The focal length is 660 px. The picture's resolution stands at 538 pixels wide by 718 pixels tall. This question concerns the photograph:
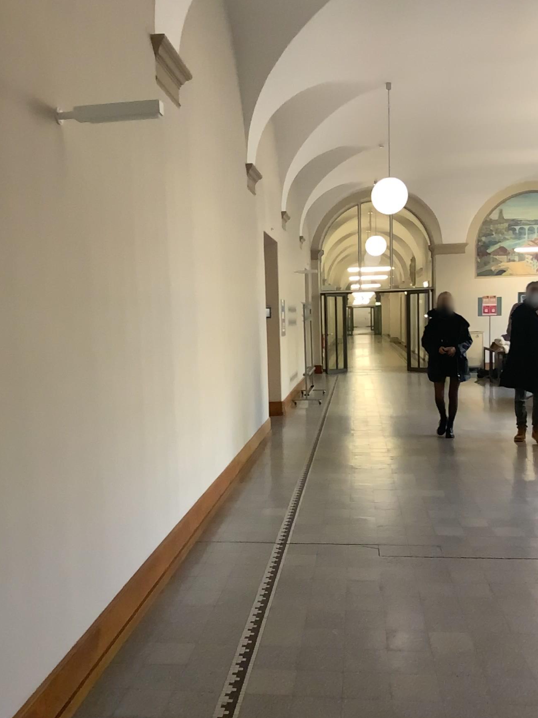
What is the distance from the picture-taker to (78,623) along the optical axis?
2.79 meters

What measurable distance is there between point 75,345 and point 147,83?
1832mm

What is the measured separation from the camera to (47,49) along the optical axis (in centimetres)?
261

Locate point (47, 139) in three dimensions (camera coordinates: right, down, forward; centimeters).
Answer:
(-87, -86, 262)

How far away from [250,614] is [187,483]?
1.49m

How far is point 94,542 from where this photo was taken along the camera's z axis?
2.97m

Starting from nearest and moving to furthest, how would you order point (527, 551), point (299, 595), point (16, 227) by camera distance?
point (16, 227), point (299, 595), point (527, 551)

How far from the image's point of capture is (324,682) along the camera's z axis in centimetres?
277

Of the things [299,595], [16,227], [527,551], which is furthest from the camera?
[527,551]

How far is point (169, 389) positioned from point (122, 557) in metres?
1.21

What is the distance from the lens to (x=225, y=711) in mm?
2598

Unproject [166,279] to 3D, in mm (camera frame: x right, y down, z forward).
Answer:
(-651, -498, 4205)

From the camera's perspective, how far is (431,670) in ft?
9.30

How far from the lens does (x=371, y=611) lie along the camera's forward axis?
3418 millimetres

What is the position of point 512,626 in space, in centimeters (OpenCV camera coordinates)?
(118, 130, 321)

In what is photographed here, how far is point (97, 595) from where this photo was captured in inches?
118

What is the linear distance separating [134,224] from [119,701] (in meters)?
2.30

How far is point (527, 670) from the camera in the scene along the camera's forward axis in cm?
282

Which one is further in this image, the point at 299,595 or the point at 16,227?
the point at 299,595

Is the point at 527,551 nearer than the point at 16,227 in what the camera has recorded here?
No

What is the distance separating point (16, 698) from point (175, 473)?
2.17 m

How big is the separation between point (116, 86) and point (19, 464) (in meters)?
2.04
